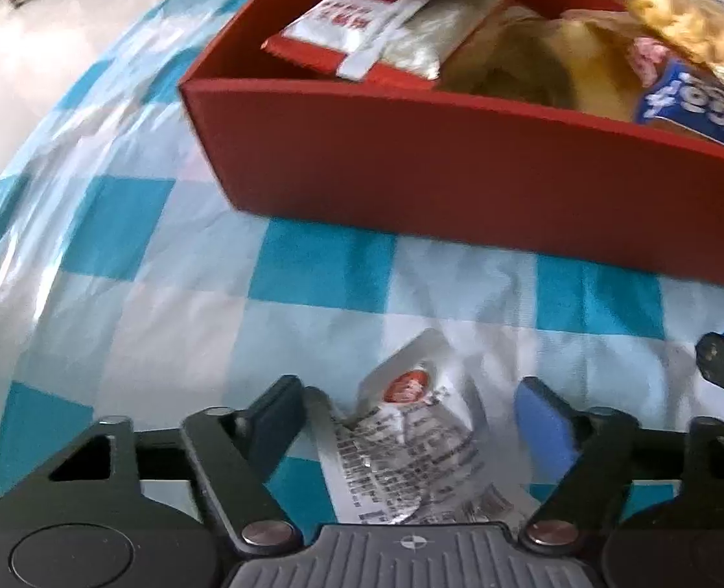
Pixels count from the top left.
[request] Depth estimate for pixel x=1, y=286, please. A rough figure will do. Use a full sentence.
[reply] Measured from the camera, pixel x=1, y=286 is 20 cm away.
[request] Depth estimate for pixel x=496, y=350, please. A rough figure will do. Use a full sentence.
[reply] Measured from the camera, pixel x=496, y=350 is 16 cm away.
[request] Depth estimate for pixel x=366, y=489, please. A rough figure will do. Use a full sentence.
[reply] Measured from the camera, pixel x=366, y=489 is 14 cm away.
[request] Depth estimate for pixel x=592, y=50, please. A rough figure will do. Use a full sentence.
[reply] Measured from the camera, pixel x=592, y=50 is 19 cm away.
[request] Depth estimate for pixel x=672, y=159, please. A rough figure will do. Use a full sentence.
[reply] Measured from the camera, pixel x=672, y=159 is 12 cm away.
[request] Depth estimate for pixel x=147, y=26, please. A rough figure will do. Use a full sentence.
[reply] Measured from the camera, pixel x=147, y=26 is 30 cm away.
